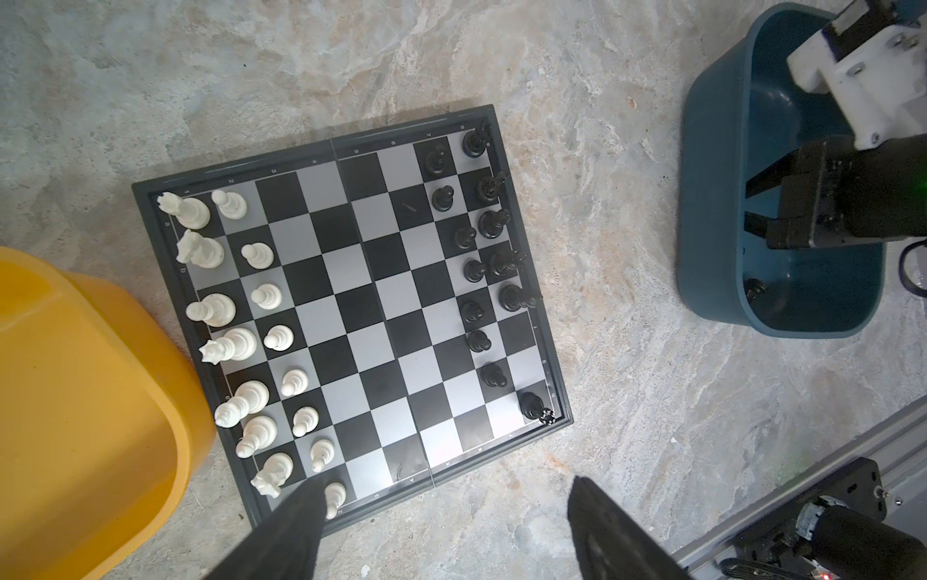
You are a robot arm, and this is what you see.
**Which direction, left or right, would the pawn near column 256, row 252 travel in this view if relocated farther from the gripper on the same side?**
left

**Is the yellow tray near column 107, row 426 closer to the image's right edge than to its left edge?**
no

